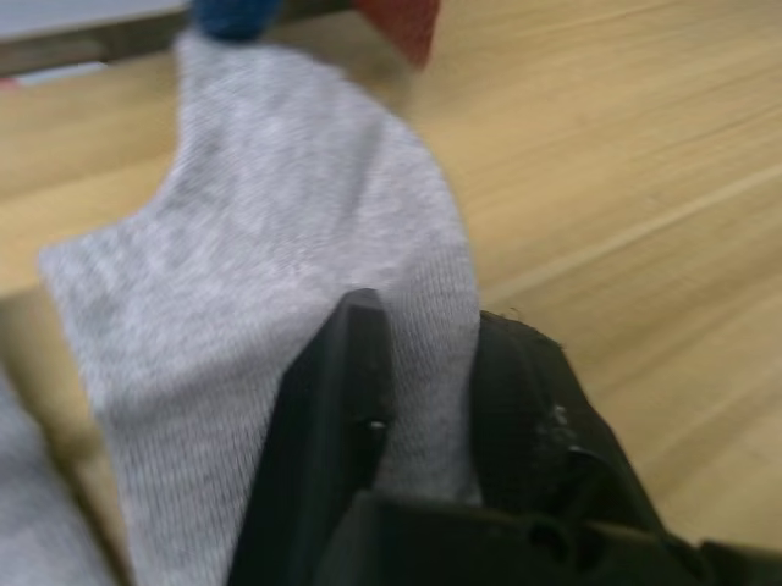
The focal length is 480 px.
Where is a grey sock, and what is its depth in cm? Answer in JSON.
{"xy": [299, 198], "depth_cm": 11.0}
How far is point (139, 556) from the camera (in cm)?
7.5
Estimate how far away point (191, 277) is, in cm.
9.7
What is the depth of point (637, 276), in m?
0.130
